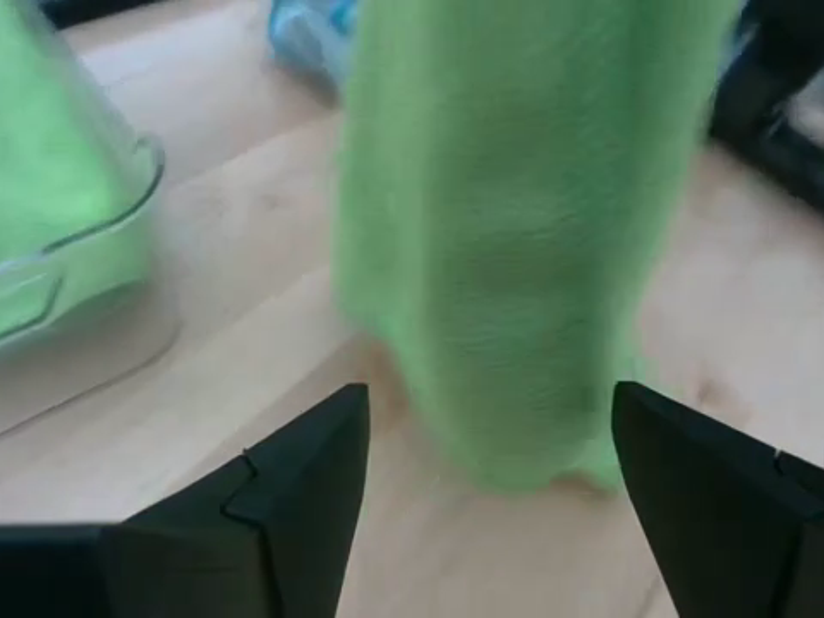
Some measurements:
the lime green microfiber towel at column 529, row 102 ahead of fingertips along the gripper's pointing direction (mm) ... 11
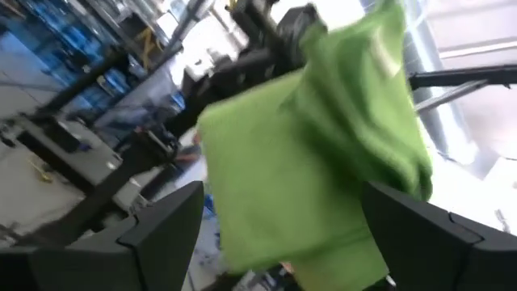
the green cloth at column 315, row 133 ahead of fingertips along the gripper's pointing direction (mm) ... 47
